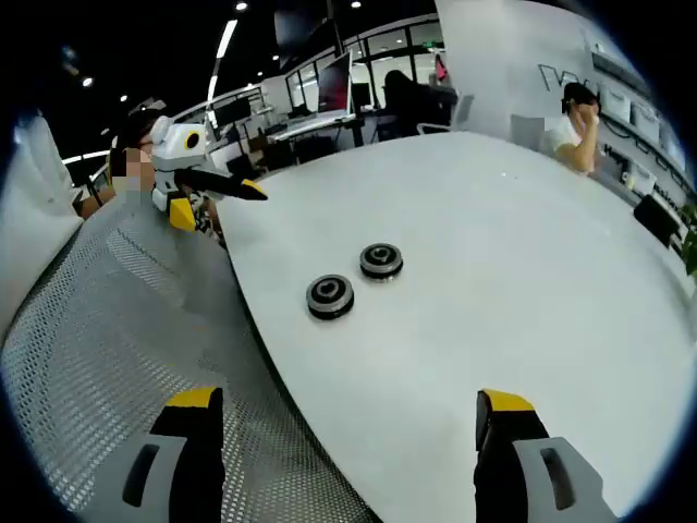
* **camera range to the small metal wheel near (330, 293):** 19.6 cm.
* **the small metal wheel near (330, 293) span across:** 4.2 cm.
